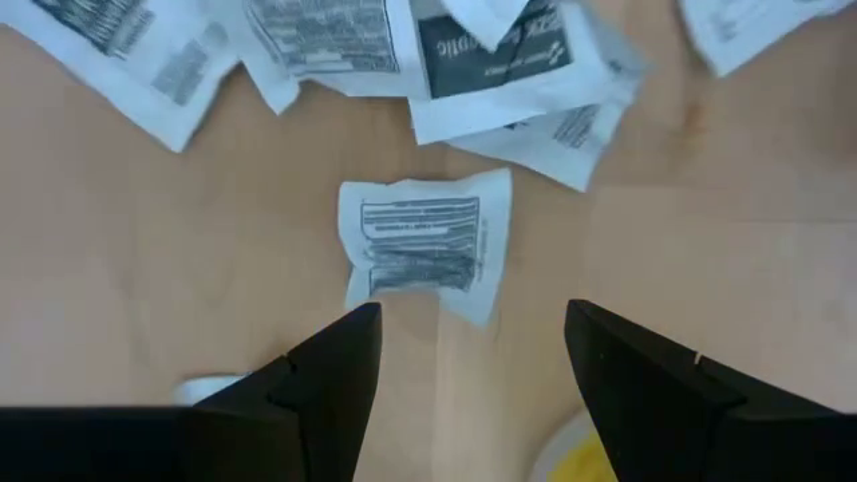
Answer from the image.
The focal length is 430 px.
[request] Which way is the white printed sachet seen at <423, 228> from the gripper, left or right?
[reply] Pretty sure it's left.
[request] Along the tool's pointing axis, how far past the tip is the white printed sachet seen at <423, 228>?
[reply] 3cm in the pointing direction.
